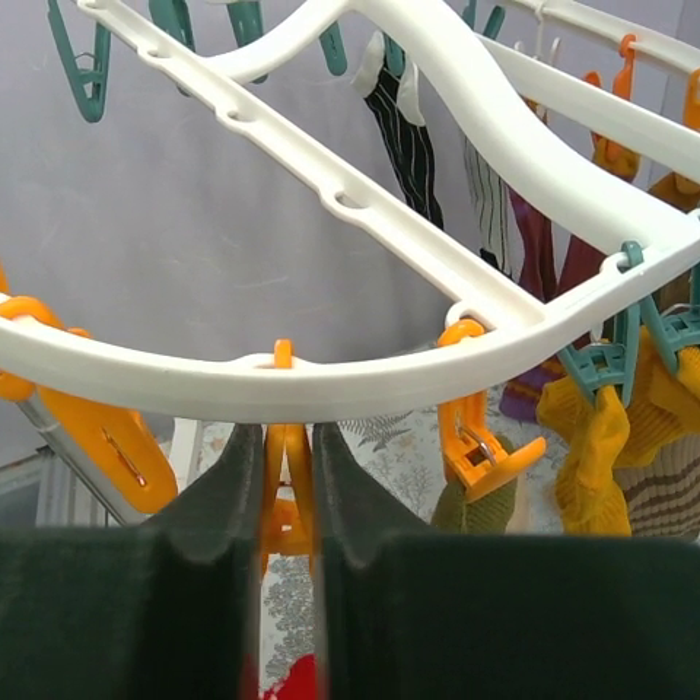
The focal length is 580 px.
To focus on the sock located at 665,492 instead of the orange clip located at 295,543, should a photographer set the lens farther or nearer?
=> farther
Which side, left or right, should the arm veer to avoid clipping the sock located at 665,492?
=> left
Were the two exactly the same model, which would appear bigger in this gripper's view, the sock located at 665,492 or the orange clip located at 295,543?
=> the orange clip
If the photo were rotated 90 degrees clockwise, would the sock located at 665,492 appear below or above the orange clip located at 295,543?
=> below
